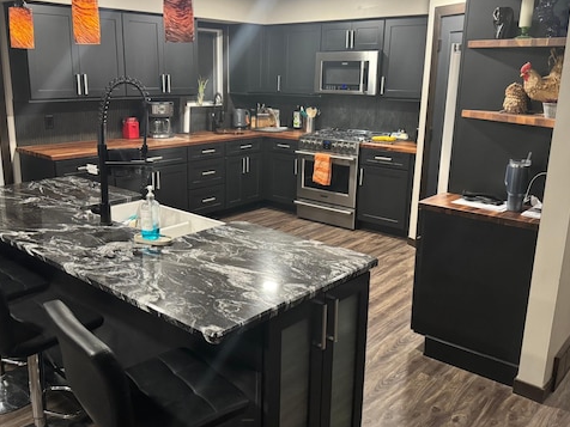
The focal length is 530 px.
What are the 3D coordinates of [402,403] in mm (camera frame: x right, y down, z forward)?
(617, 999, 2827)

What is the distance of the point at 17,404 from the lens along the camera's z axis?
2657mm

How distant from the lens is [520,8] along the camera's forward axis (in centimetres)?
293

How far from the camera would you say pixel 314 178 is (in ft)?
19.1

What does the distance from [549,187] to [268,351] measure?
173 centimetres

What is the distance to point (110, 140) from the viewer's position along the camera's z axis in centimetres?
550

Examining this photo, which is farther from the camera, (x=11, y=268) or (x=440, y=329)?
(x=440, y=329)

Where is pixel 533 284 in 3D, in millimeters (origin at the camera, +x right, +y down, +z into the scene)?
(1275, 362, 2778)

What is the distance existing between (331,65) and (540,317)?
3814mm

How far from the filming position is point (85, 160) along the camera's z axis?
4614mm

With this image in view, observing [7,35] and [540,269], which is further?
[7,35]

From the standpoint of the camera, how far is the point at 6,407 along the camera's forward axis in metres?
2.64

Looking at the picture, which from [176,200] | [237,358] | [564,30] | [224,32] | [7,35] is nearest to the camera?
[237,358]

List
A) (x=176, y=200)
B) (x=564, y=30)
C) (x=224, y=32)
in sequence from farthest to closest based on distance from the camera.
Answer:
(x=224, y=32) → (x=176, y=200) → (x=564, y=30)

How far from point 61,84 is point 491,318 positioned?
12.9ft

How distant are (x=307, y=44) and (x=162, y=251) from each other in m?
4.47

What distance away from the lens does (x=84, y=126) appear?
5264 mm

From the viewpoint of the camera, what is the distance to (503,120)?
9.49 feet

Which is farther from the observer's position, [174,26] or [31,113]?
[31,113]

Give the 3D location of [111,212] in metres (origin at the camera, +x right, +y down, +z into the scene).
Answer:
(-0.98, -0.01, 2.96)

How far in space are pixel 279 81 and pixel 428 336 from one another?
4044 mm

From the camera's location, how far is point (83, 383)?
58.9 inches

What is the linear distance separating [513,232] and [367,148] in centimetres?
277
